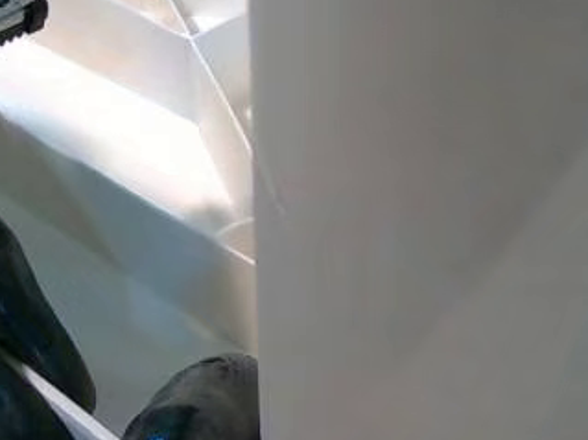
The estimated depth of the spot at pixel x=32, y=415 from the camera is 5.4 inches.
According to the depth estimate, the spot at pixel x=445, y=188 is 2.0 inches from the camera.
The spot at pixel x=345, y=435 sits 2.4 inches from the camera.
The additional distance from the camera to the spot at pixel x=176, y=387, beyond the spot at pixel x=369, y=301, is 0.9 inches.
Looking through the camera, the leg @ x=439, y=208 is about 2.1 inches away.
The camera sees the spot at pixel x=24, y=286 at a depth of 6.2 inches.
